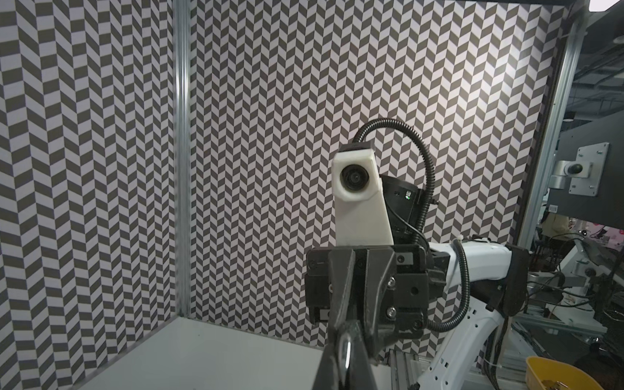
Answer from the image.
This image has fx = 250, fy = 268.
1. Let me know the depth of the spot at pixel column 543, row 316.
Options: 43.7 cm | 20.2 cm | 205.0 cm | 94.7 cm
94.7 cm
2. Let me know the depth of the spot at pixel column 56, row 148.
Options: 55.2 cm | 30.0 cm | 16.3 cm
55.2 cm
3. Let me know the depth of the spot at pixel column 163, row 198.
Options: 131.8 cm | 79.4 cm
79.4 cm
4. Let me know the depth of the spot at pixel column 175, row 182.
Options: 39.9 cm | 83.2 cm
83.2 cm
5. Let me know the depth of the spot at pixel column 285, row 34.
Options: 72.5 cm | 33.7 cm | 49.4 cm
72.5 cm
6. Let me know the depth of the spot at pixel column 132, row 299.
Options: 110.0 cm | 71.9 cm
71.9 cm
